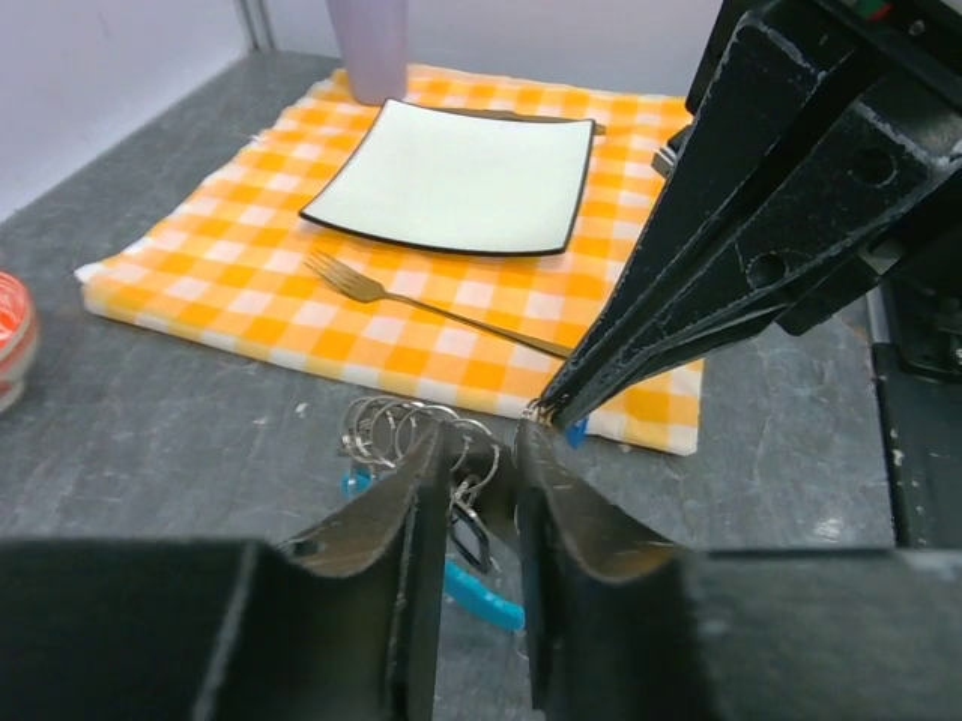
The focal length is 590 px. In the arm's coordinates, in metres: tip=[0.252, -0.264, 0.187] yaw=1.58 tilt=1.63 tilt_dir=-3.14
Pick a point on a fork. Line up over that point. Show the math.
Fork: at (363, 289)
Where the gripper would land: (502, 652)
Gap right in the picture ≈ -0.098 m
Gap up in the picture ≈ 0.251 m
Picture right, in the arm's axes = (cos(yaw), sin(yaw)) = (cos(1.58), sin(1.58)) = (-0.009, 1.000)
Picture up, in the arm's axes = (-sin(yaw), cos(yaw)) = (-1.000, -0.009)
Move = gap right × picture right + gap up × picture up = -0.098 × (-0.009, 1.000) + 0.251 × (-1.000, -0.009) = (-0.250, -0.100) m
Target = tip + move = (0.252, -0.264) + (-0.250, -0.100) = (0.002, -0.364) m
Length of the move = √((-0.250)² + (-0.100)²) = 0.269 m
Lined up before moving (within 0.02 m)? 0.269 ≥ 0.02, so no
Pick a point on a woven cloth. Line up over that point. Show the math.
Woven cloth: at (218, 278)
Where the gripper would land: (502, 652)
Gap right in the picture ≈ -0.209 m
Gap up in the picture ≈ 0.262 m
Picture right, in the arm's axes = (cos(yaw), sin(yaw)) = (cos(1.58), sin(1.58)) = (-0.009, 1.000)
Picture up, in the arm's axes = (-sin(yaw), cos(yaw)) = (-1.000, -0.009)
Move = gap right × picture right + gap up × picture up = -0.209 × (-0.009, 1.000) + 0.262 × (-1.000, -0.009) = (-0.260, -0.211) m
Target = tip + move = (0.252, -0.264) + (-0.260, -0.211) = (-0.008, -0.475) m
Length of the move = √((-0.260)² + (-0.211)²) = 0.335 m
Lined up before moving (within 0.02 m)? 0.335 ≥ 0.02, so no
